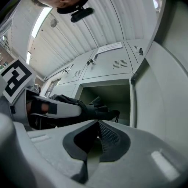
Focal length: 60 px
is the camera less than 3 meters away from the spot at pixel (93, 46)
yes
is the camera less than 0.2 meters away from the spot at pixel (93, 83)
no
is the camera less than 0.42 meters away from the spot at pixel (91, 77)
yes
is the camera less than 0.05 meters away from the spot at pixel (85, 126)
no
is the camera less than 0.23 meters away from the spot at pixel (147, 83)
yes
is the camera less than 0.2 meters away from the spot at pixel (67, 105)
yes
Camera-to-spot at pixel (135, 101) range?
0.135 meters
how far the spot at pixel (93, 83) from the spot at pixel (67, 105)
0.177 meters
